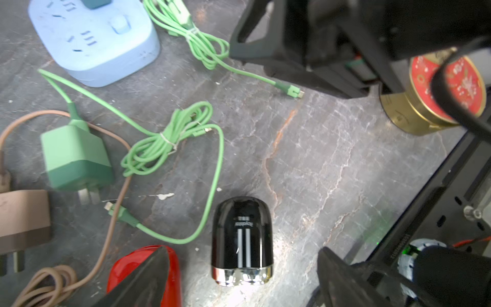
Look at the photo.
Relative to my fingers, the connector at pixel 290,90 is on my right.
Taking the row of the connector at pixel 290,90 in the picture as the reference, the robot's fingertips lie below it.
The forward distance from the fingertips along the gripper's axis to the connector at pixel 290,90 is 15.7 cm.
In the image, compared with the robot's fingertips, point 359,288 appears lower.
